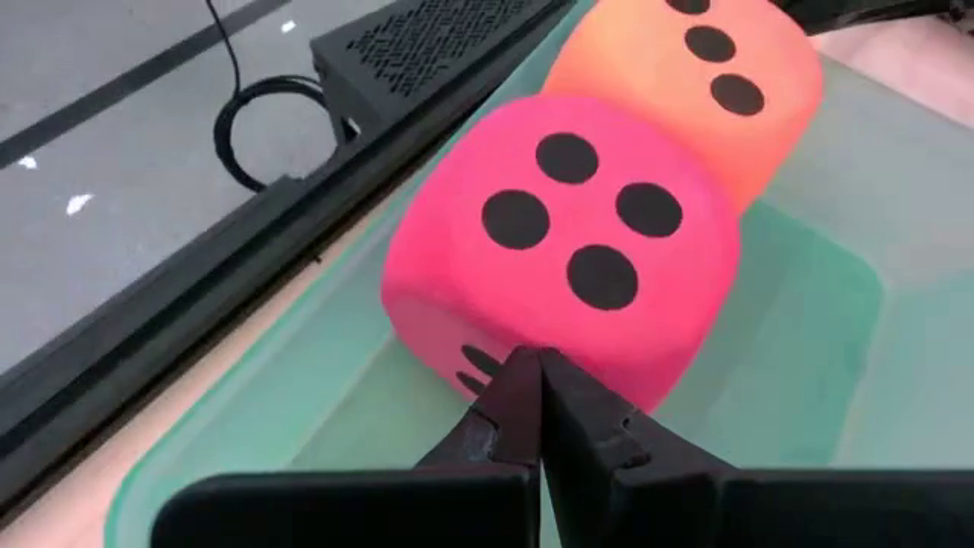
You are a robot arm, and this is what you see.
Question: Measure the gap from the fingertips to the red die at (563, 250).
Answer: About 26 millimetres straight-line.

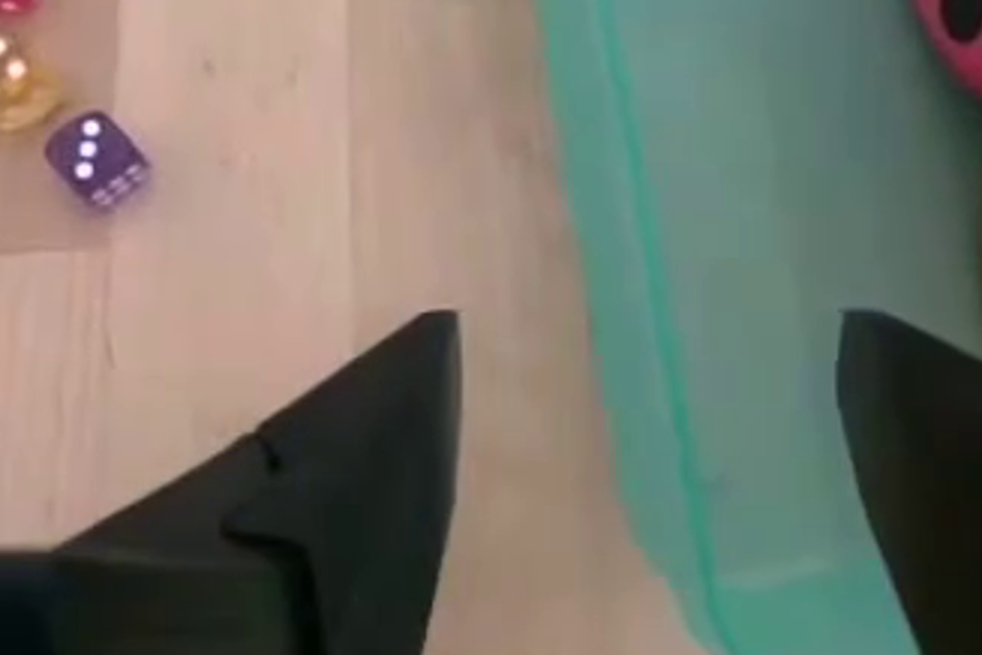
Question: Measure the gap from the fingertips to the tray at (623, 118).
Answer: About 114 millimetres straight-line.

